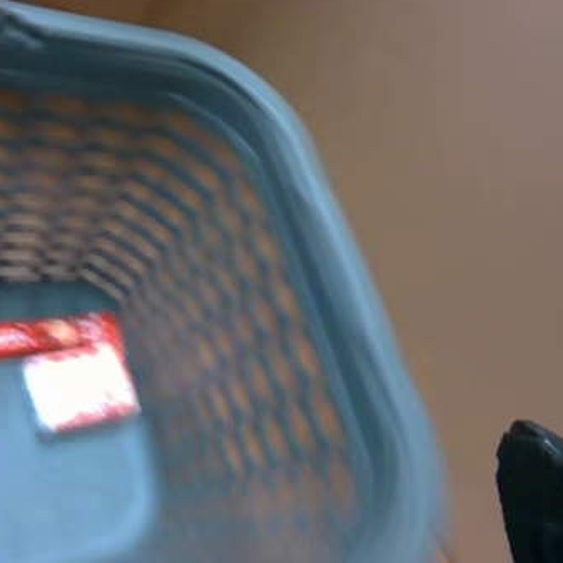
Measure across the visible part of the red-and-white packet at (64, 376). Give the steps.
Physical span ≈ 8.1 cm
Endpoints: (28, 386), (125, 362)
Apparent span = √((125 − 28)² + (386 − 362)²) = 100 px
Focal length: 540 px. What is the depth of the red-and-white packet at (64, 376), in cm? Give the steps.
Depth = focal length × physical span / apparent span = 540 × 8.1 / 100 = 43.7 cm
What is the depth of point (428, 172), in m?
0.510
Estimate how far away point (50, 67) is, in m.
0.295
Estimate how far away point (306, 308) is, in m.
0.307
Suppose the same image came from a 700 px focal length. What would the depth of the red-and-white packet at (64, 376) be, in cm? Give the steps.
Depth = focal length × physical span / apparent span = 700 × 8.1 / 100 = 56.7 cm
